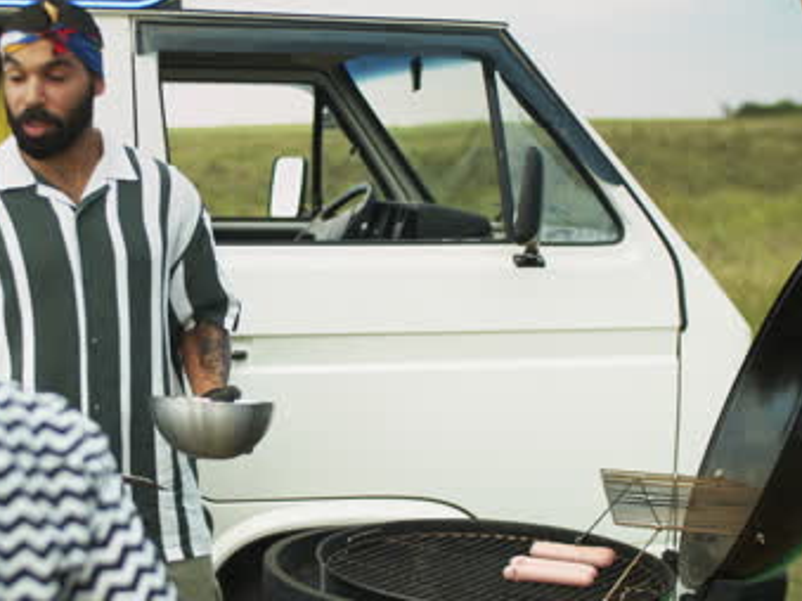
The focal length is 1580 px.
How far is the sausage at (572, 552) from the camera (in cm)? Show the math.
Endpoints: (532, 545), (615, 559)
Physical span ≈ 18.6 cm
Span in the image = √((615 − 532)² + (559 − 545)²) = 84 px
Distance from the camera = focal length × physical span / span in the image = 1580 × 18.6 / 84 = 349.9 cm
